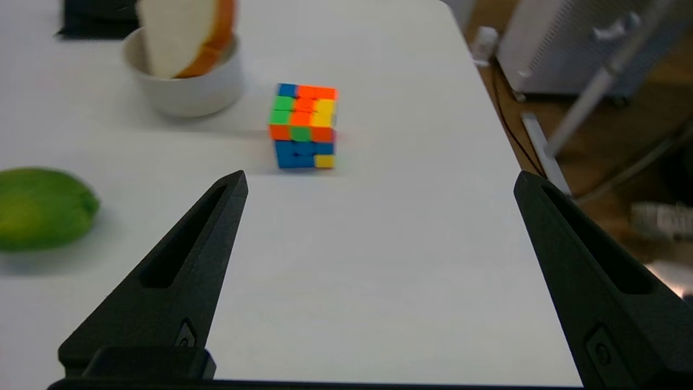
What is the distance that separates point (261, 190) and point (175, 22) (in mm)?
163

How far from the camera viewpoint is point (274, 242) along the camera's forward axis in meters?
0.301

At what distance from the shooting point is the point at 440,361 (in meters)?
0.256

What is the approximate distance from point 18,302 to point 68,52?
325 mm

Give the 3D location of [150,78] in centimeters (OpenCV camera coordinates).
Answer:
(-18.5, -11.3, 32.6)

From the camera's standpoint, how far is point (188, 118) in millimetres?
380

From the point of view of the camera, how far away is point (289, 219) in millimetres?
316

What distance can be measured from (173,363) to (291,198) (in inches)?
10.62

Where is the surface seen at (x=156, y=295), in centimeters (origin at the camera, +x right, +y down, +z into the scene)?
(-4.1, 2.1, 7.6)

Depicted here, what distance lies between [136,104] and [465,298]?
1.278 ft

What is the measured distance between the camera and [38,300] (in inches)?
10.02

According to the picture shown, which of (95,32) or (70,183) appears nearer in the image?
(70,183)

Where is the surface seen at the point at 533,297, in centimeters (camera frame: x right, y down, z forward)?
(15.3, 8.1, 29.3)

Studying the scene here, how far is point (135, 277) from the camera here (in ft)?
0.259

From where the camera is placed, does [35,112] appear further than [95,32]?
No

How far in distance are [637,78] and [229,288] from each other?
213.3 centimetres

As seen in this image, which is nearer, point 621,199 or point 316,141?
point 316,141

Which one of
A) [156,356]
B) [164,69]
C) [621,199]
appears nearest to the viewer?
[156,356]

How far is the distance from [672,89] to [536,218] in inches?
108.12

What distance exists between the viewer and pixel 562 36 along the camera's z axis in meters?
1.534

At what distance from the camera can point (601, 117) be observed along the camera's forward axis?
1825 mm

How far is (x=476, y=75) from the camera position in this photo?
478 mm

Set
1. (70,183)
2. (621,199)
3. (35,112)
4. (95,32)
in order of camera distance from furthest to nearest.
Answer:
(621,199), (95,32), (35,112), (70,183)
